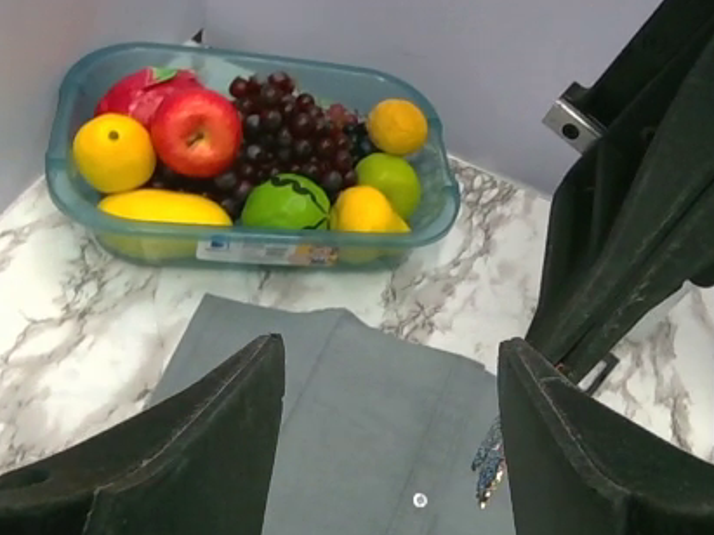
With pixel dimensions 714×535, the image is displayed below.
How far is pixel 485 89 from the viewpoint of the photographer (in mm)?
805

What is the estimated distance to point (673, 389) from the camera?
673 mm

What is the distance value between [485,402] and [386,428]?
99mm

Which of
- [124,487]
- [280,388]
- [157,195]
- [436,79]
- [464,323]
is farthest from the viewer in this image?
[436,79]

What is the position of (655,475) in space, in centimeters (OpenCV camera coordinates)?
(3.3, 2.3, 7.1)

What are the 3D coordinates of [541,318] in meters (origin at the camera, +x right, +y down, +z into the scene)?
(0.051, 0.014, 0.184)

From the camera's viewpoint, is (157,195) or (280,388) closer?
(280,388)

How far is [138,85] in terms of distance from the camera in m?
0.647

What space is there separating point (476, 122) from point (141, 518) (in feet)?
2.667

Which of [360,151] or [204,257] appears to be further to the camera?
[360,151]

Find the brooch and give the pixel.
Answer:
(489, 461)

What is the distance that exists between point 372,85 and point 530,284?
0.918 feet

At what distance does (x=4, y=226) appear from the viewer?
633 mm

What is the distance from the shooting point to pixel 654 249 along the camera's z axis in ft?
0.537

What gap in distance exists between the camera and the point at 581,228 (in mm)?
204

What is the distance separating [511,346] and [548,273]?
0.238ft

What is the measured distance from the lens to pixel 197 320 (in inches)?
24.03

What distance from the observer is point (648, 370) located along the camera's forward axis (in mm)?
681
